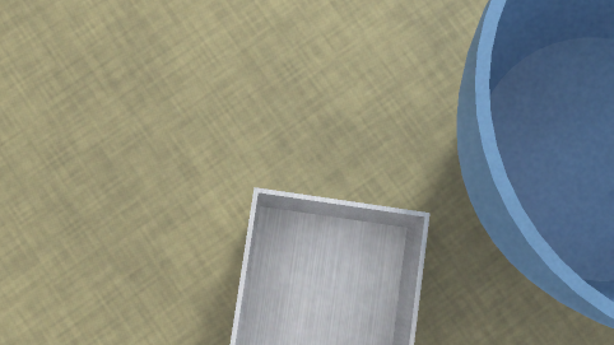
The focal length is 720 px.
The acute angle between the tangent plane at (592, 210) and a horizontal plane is 0 degrees.
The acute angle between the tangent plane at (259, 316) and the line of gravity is 90 degrees.
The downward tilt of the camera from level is 79 degrees.
